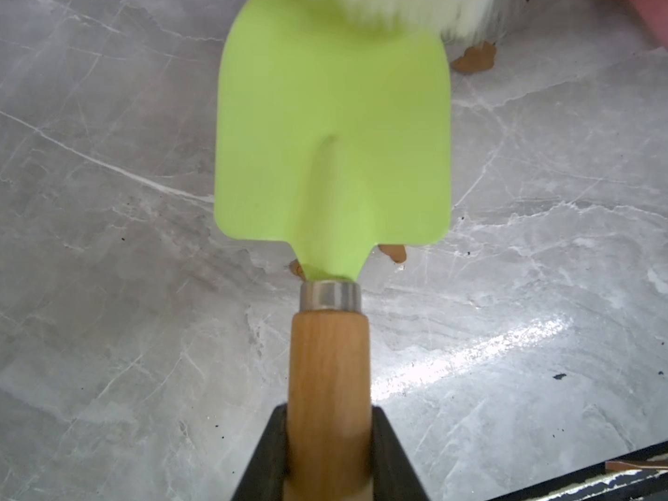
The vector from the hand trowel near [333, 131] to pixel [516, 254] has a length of 18.9 centimetres.
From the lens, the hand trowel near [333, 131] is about 9.7 centimetres away.
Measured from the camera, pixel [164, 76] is 23.9 centimetres away.
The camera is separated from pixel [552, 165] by 22.7 centimetres.
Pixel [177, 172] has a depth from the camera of 23.8 centimetres.
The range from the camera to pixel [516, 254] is 22.8 centimetres.
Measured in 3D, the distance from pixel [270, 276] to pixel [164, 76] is 16.6 centimetres.
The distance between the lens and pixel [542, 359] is 22.8 centimetres.
